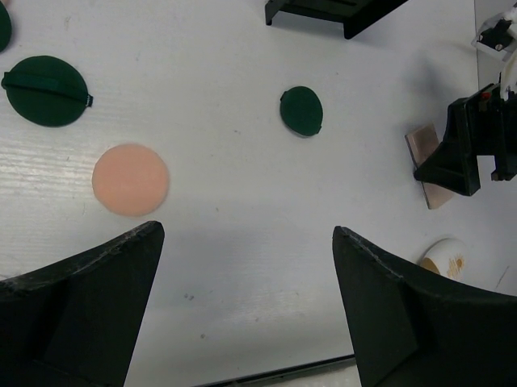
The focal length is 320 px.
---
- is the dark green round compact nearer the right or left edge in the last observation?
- Left.
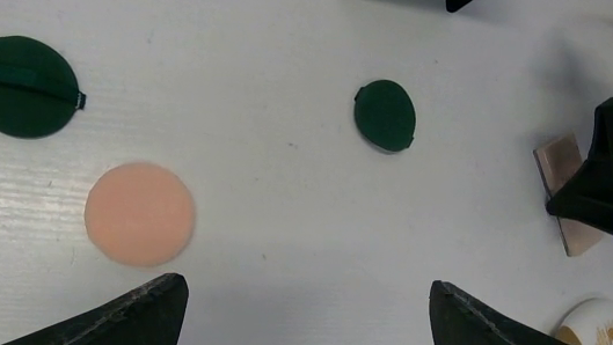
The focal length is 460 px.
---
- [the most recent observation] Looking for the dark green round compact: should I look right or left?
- Left.
